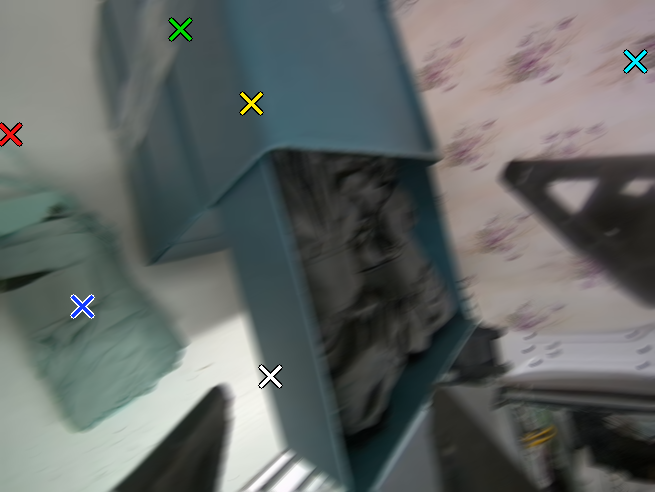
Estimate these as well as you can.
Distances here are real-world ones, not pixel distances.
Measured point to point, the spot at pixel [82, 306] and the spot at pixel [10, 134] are 158 mm apart.
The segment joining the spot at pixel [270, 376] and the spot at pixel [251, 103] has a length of 140 mm.
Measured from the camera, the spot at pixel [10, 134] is 231 mm away.
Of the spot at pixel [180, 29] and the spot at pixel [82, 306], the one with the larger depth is the spot at pixel [82, 306].
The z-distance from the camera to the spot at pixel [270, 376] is 168 mm.
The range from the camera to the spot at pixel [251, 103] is 122 mm.
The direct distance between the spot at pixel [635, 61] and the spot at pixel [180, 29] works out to 803 mm.
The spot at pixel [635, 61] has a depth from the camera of 515 mm.
